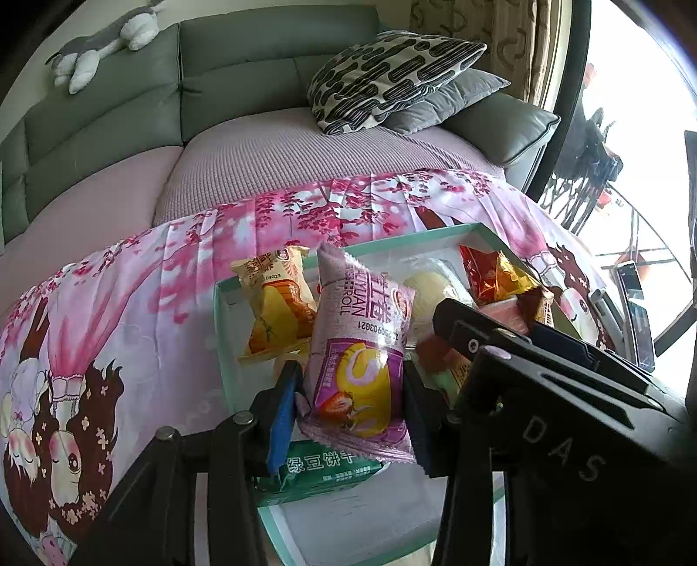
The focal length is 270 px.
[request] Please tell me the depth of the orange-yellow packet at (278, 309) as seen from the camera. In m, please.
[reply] 0.156
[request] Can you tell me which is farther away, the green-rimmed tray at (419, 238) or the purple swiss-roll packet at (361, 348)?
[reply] green-rimmed tray
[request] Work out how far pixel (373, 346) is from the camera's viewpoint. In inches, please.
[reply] 4.1
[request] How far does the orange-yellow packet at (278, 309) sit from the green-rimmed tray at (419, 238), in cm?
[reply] 16.5
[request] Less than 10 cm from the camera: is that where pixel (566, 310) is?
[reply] no
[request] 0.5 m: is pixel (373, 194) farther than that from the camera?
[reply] no
